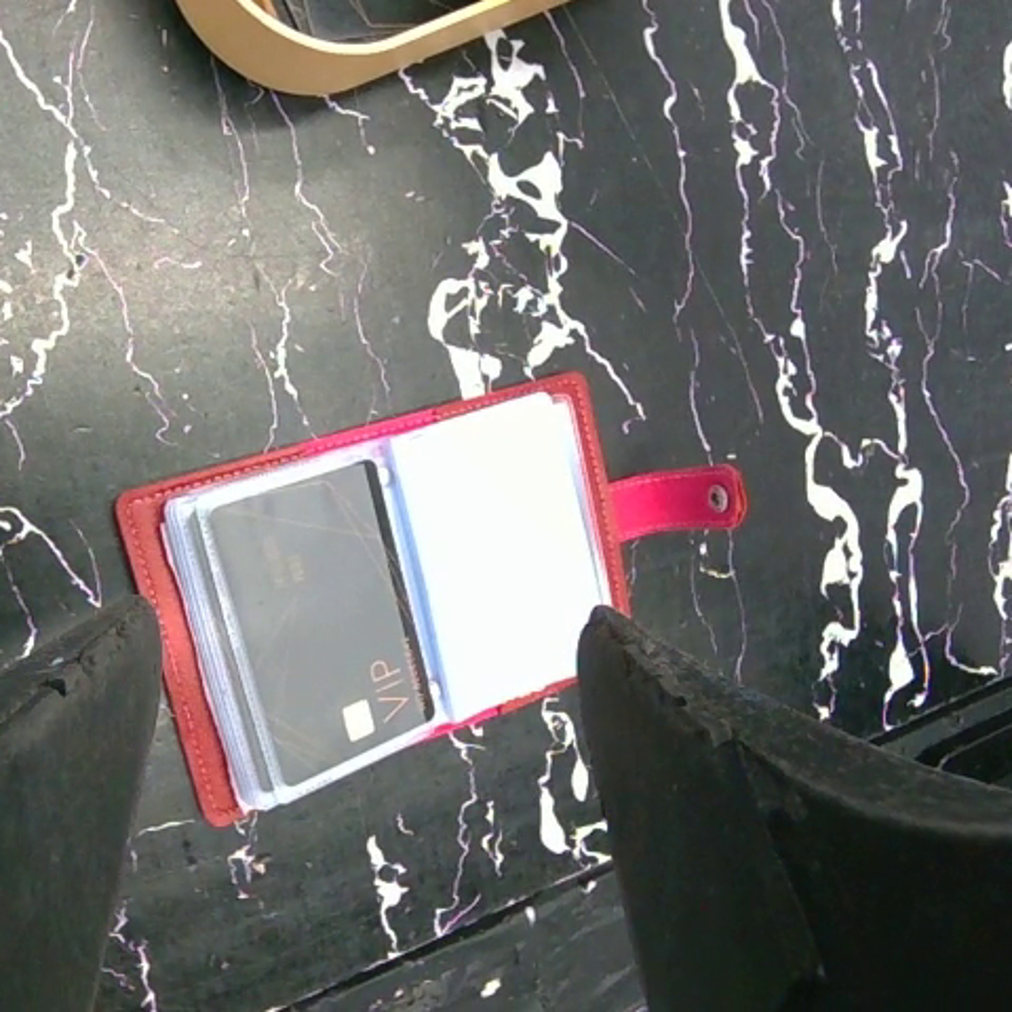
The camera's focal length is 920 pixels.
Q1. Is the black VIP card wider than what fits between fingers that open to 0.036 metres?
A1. yes

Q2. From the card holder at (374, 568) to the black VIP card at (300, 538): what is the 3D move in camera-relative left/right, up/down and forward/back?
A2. left 0.021 metres, up 0.009 metres, back 0.012 metres

